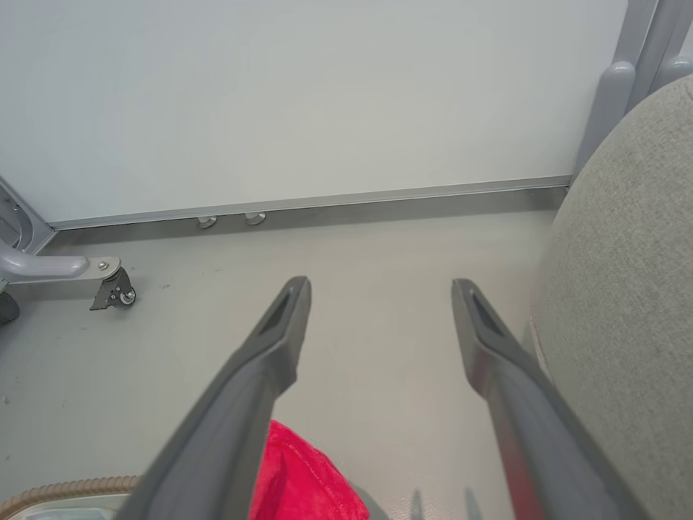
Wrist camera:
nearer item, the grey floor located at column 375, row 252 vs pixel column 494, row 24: pixel column 494, row 24
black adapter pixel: Black adapter not visible
